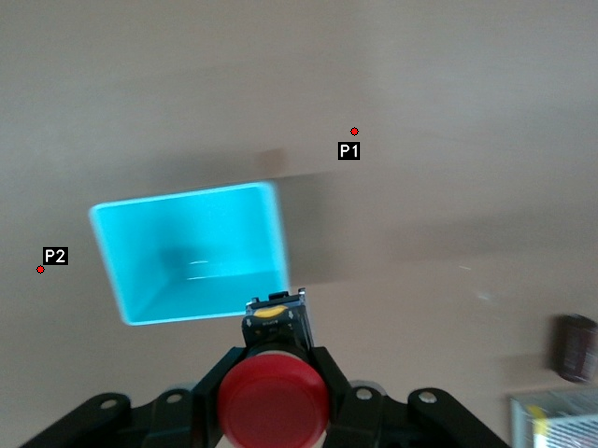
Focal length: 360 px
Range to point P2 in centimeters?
The estimated depth of point P2 from the camera is 38.0 centimeters.
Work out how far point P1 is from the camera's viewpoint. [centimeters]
Looking through the camera, point P1 is about 32.3 centimeters away.
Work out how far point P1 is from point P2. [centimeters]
The straight-line distance between point P1 and point P2 is 35.4 centimeters.
